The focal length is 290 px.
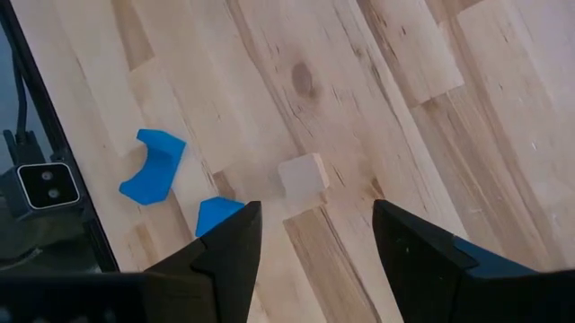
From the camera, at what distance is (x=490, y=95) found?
0.705 feet

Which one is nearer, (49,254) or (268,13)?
(268,13)

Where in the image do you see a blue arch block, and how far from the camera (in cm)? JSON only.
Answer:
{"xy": [151, 166], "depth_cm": 27.1}

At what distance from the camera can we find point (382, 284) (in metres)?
0.240

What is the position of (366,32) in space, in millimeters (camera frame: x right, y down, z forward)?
(58, -104, 233)

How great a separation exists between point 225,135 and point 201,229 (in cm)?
8.4

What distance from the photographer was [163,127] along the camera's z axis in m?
0.279

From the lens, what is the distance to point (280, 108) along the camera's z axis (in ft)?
0.826

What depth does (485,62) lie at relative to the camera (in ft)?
0.704

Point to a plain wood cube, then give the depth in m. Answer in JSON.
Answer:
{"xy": [303, 175], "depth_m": 0.219}

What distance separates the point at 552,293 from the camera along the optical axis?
40mm

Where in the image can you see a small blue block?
(216, 215)

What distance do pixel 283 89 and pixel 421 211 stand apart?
0.151m

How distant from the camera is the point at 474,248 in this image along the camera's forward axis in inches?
2.68

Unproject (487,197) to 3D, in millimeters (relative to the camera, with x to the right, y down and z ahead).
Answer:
(146, 27, 219)

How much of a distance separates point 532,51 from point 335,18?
0.477ft

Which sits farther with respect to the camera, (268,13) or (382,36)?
(268,13)

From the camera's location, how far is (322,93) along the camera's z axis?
0.798 feet

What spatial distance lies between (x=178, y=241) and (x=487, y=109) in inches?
11.37

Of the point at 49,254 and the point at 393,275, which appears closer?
the point at 393,275
